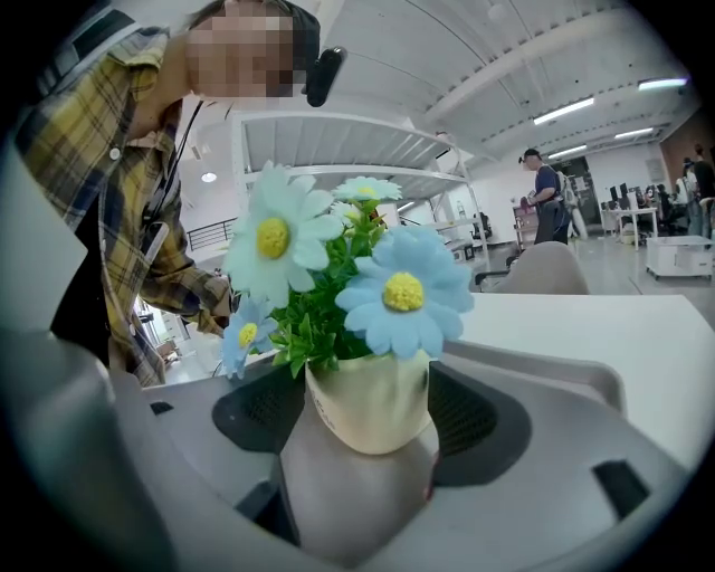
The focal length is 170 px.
Which is nearer to the camera, would you say: the point at (415, 172) or the point at (305, 161)? The point at (415, 172).
Which is nearer to the camera, would you say: the point at (416, 149) or the point at (278, 139)? The point at (278, 139).
Looking at this photo, what's the depth of the point at (295, 148)? Roughly is fine. 40 inches.
distance from camera to the point at (345, 141)? Roughly is fine. 43 inches.
quick q: the point at (316, 137) under 16 inches from the cam? Yes or no? No.
What's the spatial distance between the point at (415, 172) and the point at (305, 161)? Roughly is fine. 35 inches.
